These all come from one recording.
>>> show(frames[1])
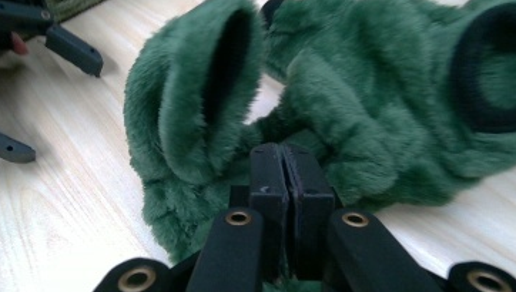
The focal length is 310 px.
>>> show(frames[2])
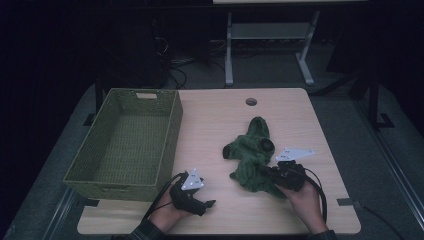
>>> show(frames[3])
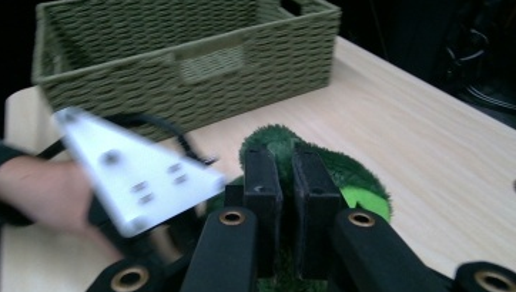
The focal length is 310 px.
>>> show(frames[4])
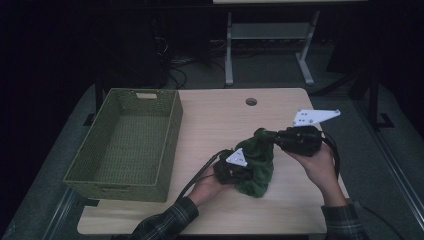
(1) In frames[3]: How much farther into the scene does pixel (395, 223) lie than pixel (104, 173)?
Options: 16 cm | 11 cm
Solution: 16 cm
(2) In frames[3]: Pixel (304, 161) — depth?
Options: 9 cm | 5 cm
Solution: 9 cm
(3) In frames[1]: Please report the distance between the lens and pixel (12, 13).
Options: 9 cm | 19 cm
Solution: 19 cm
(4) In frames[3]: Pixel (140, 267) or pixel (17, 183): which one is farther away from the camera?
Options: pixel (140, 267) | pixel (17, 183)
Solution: pixel (17, 183)
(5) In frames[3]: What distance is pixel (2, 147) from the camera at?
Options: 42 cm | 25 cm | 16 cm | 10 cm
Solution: 25 cm
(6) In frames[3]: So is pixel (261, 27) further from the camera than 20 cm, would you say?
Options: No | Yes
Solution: Yes
